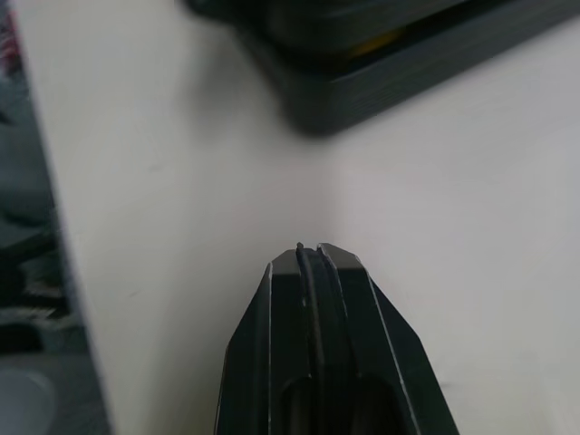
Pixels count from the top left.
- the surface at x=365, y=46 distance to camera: 4.1 inches
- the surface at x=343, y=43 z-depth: 3.9 inches
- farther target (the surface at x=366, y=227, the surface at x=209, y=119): The surface at x=209, y=119
